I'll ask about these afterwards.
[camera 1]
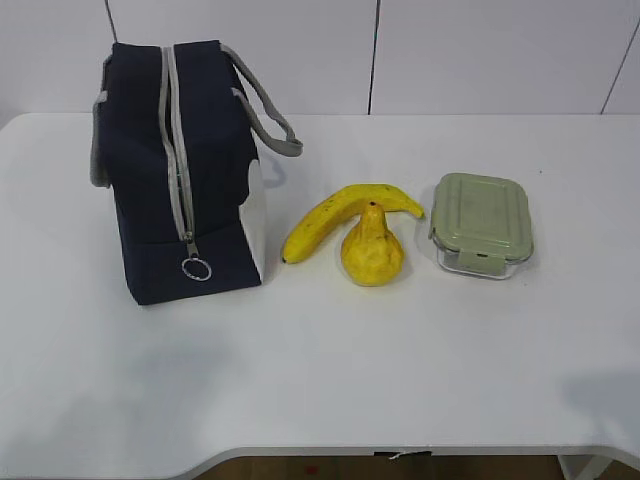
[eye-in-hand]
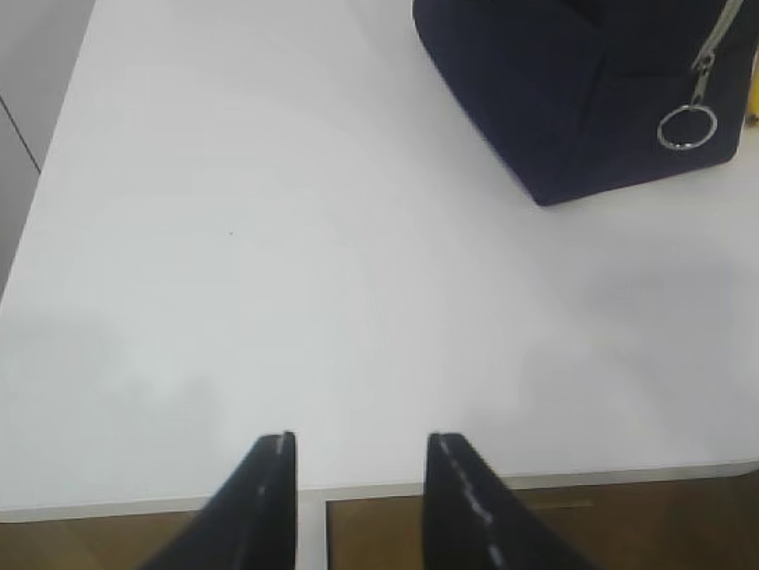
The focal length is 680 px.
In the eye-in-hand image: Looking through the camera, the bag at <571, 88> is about 36.2 cm away.
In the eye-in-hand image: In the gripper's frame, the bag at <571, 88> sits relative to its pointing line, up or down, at 5.1 cm up.
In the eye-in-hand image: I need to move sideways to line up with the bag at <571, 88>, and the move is 11.3 cm to the right.
